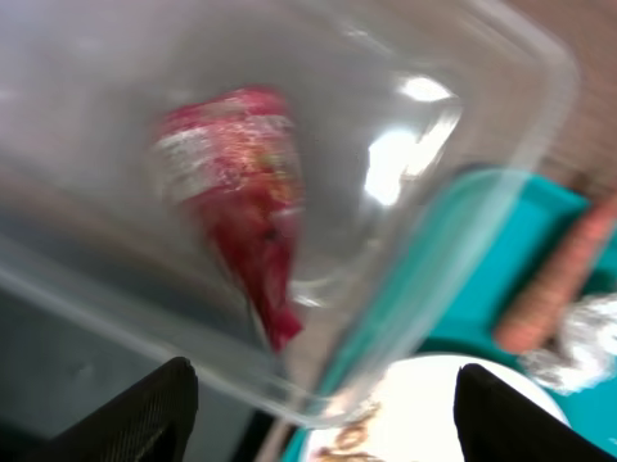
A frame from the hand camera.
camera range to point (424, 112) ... 0.25 m
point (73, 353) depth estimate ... 0.30 m
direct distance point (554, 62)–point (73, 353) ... 0.37 m
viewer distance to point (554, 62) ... 0.24 m
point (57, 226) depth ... 0.28 m
